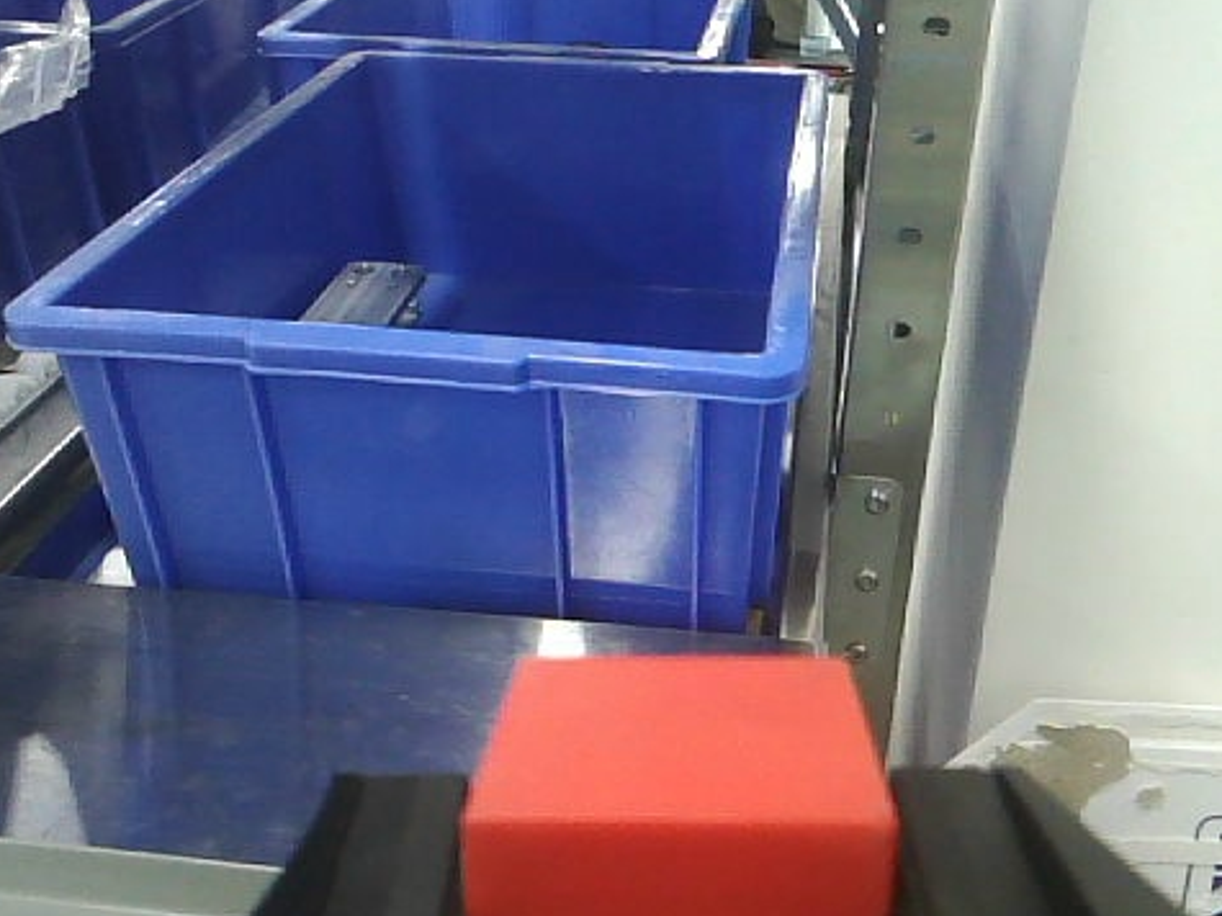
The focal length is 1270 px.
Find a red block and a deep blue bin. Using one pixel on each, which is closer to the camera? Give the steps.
Red block: at (680, 819), depth ≈ 8.9 cm
Deep blue bin: at (564, 446), depth ≈ 56.6 cm
Compare the depths: 8.9 < 56.6
Closer to the camera: red block
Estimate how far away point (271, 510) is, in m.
0.606
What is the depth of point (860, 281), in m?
0.667
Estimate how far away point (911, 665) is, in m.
1.065
